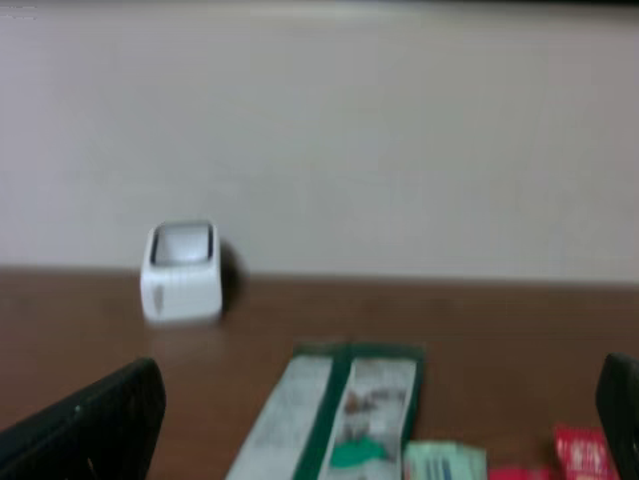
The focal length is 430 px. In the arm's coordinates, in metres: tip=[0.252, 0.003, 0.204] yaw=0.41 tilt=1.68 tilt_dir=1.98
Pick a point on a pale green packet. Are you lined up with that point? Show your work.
Pale green packet: pixel (438, 460)
Where the gripper would land, going straight down: below the picture
Offset right in the picture ≈ 0.044 m
Offset up in the picture ≈ 0.160 m
Picture right, in the arm's axes = (cos(yaw), sin(yaw)) = (cos(0.41), sin(0.41)) = (0.917, 0.399)
Picture up, in the arm's axes = (-sin(yaw), cos(yaw)) = (-0.399, 0.917)
Move = offset right × picture right + offset up × picture up = 0.044 × (0.917, 0.399) + 0.160 × (-0.399, 0.917) = (-0.023, 0.164) m
New position = tip + move = (0.252, 0.003) + (-0.023, 0.164) = (0.229, 0.167) m
Length of the move = √((-0.023)² + 0.164²) = 0.166 m
Lined up (within 0.02 m)? 0.166 ≥ 0.02, so no
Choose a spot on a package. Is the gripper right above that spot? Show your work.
Package: pixel (329, 434)
Where the gripper would land, going straight down: below the picture
Offset right in the picture ≈ -0.036 m
Offset up in the picture ≈ 0.192 m
Picture right, in the arm's axes = (cos(yaw), sin(yaw)) = (cos(0.41), sin(0.41)) = (0.917, 0.399)
Picture up, in the arm's axes = (-sin(yaw), cos(yaw)) = (-0.399, 0.917)
Move = offset right × picture right + offset up × picture up = -0.036 × (0.917, 0.399) + 0.192 × (-0.399, 0.917) = (-0.110, 0.162) m
New position = tip + move = (0.252, 0.003) + (-0.110, 0.162) = (0.142, 0.165) m
Length of the move = √((-0.110)² + 0.162²) = 0.196 m
Lined up (within 0.02 m)? 0.196 ≥ 0.02, so no
